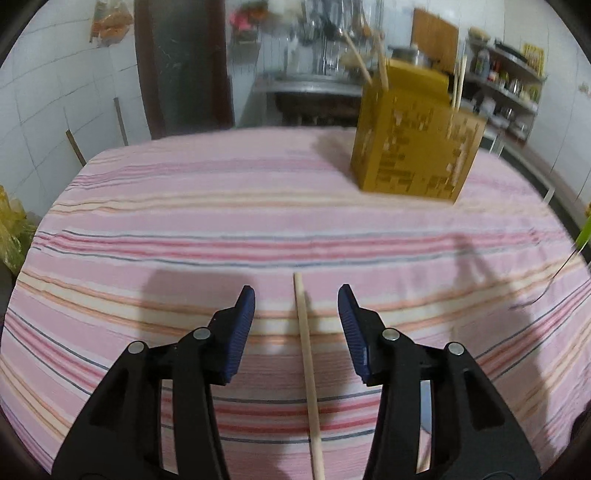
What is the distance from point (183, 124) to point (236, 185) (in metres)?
1.505

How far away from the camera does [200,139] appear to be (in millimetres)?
356

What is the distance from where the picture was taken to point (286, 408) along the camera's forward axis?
111 mm

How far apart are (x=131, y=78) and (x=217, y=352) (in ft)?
5.944

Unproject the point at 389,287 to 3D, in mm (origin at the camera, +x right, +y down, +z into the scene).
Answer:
(77, 43, 174)

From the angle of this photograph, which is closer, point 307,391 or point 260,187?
point 307,391

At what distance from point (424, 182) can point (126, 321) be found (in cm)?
34.8

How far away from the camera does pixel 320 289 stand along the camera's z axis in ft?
0.567

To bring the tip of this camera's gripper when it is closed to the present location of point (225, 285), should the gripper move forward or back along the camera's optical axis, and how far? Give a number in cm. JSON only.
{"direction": "forward", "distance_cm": 4.0}

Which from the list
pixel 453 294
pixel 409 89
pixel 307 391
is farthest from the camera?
pixel 409 89

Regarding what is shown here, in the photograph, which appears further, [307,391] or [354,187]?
[354,187]

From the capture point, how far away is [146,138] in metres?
1.340

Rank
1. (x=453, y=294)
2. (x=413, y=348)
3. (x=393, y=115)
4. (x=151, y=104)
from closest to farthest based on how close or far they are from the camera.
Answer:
1. (x=413, y=348)
2. (x=453, y=294)
3. (x=393, y=115)
4. (x=151, y=104)

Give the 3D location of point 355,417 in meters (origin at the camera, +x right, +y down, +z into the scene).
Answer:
(0.038, 0.114, 0.105)

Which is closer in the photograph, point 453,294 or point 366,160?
point 453,294

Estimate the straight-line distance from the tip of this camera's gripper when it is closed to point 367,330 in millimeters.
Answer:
57

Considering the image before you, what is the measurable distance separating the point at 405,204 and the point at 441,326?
153 mm

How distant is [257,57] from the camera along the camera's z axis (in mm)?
1080

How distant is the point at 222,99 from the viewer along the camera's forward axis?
127.2 cm

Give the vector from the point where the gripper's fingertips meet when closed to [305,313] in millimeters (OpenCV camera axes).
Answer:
(7, 22, 29)

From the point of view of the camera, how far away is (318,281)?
0.584 ft

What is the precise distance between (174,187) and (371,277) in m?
0.247

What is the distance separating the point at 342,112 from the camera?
3.145 ft

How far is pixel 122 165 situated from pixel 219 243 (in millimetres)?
281

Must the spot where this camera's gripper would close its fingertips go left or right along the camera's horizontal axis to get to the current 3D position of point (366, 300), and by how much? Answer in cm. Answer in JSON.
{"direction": "right", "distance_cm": 5.5}

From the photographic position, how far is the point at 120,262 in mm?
174

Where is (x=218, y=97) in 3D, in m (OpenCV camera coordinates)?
(-0.513, -0.917, 1.254)
